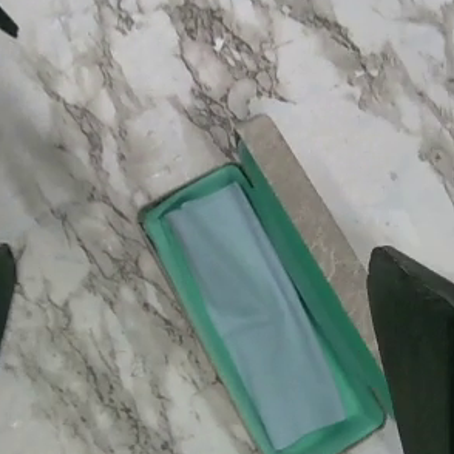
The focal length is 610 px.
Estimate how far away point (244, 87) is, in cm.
36.3
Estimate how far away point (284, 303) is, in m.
0.326
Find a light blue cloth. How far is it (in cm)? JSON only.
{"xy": [250, 297], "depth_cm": 32.3}
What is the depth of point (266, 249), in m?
0.331
